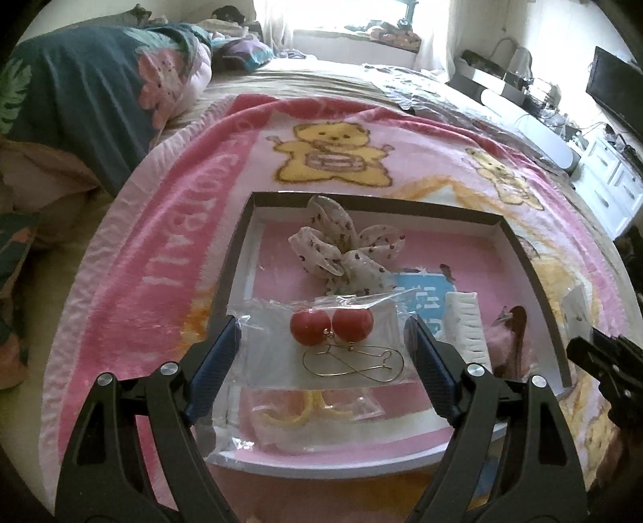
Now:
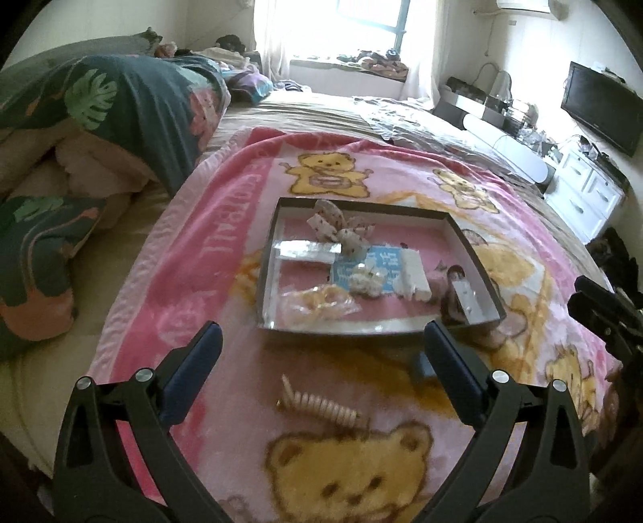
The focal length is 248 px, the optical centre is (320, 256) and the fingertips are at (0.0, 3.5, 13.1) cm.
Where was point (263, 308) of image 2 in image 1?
[215, 409]
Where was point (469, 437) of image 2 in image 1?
out of view
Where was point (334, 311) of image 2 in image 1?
[336, 413]
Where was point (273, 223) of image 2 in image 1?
[237, 240]
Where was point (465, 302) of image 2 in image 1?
[526, 368]
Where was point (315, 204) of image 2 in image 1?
[309, 203]
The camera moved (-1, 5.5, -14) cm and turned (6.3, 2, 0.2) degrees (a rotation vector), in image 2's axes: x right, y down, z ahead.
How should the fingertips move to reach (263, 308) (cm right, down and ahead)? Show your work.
Same point in image 1: (215, 409)
Lens distortion: too large to triangulate
Estimated depth: about 24.5 cm
Right of the camera: about -5.9 cm
Down from the camera: about 5.3 cm
From the fingertips = (right, down, depth) - fingertips = (-5.9, 5.3, 24.5) - (0.0, 3.5, 13.1) = (-5.9, 1.8, 11.4) cm
Is that point where the fingertips would close? no
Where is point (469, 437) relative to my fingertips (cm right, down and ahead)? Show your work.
Same point in image 1: out of view, so can't triangulate
Estimated depth: about 16.7 cm
Right of the camera: about 15.1 cm
Down from the camera: about 18.3 cm
From the fingertips = (right, down, depth) - fingertips = (15.1, 18.3, 16.7) - (0.0, 3.5, 13.1) = (15.1, 14.8, 3.6) cm
Is that point where the fingertips would close? no
